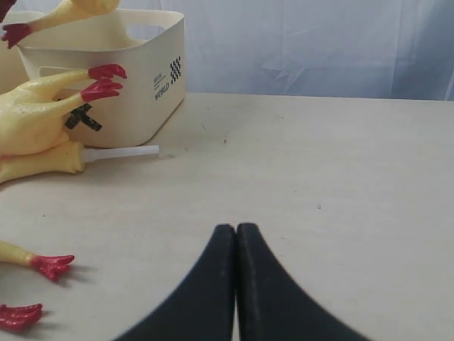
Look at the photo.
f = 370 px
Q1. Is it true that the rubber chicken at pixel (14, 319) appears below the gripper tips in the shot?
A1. Yes.

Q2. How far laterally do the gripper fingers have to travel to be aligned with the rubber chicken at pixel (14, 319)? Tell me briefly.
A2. 6.7 in left, approximately.

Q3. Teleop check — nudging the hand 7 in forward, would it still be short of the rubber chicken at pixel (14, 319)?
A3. No

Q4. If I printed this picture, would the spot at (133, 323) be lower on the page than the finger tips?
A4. Yes.

